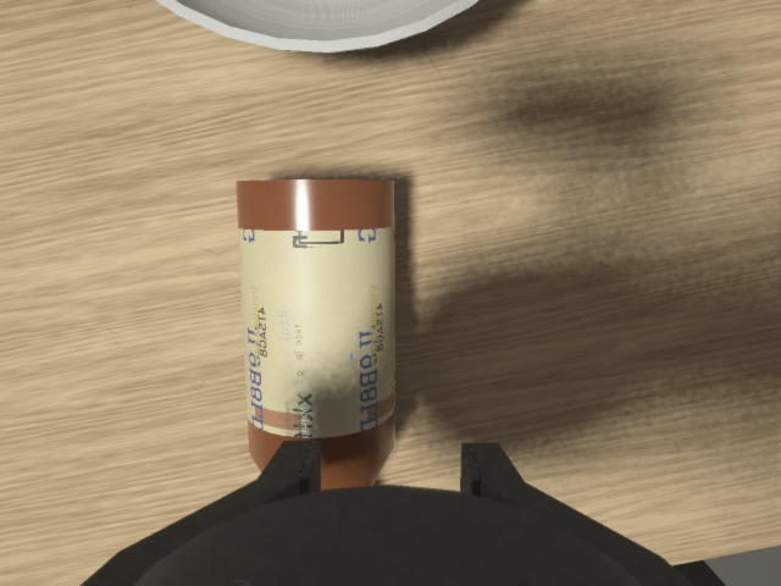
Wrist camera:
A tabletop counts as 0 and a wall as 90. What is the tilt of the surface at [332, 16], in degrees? 46°.
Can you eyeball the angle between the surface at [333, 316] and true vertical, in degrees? 76°.
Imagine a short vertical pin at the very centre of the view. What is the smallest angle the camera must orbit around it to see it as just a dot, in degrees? 10°.
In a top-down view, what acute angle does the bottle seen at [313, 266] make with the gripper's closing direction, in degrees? 89°.
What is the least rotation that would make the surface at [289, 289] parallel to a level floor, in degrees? 14°.
